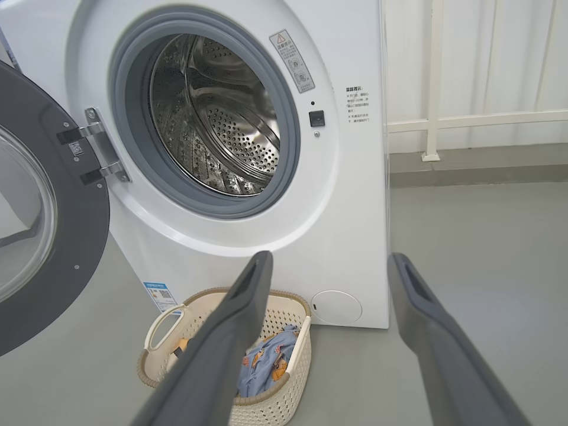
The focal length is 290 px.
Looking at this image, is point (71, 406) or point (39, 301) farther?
point (71, 406)

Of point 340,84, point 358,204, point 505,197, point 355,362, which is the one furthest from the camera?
point 505,197

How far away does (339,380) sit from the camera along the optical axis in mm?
536

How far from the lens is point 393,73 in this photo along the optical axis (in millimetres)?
1099

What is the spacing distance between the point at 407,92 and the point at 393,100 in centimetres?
6.0

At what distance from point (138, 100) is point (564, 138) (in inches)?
59.41

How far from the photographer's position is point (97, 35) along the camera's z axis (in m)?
0.452

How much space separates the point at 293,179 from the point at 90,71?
363mm

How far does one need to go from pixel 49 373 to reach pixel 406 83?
139.7 centimetres

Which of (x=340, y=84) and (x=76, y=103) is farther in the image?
(x=76, y=103)

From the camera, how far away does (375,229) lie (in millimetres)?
463

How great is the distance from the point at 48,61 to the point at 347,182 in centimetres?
50.3

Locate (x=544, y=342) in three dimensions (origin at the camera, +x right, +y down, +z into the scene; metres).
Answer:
(0.498, 0.251, 0.497)

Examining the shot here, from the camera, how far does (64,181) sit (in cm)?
49.4

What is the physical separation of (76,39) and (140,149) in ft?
0.591

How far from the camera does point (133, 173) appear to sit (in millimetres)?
575

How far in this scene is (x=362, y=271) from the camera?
518 millimetres

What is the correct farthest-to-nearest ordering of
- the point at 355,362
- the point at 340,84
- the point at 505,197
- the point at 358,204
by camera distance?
the point at 505,197, the point at 355,362, the point at 358,204, the point at 340,84

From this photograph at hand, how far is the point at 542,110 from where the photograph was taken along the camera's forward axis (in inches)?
38.66

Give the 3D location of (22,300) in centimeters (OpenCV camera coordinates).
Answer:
(-39.5, 13.3, 47.7)

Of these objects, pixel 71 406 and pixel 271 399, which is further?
pixel 71 406

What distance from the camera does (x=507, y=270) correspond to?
67.6 centimetres

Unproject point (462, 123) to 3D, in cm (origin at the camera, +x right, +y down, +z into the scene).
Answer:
(71.3, -35.8, 109.4)
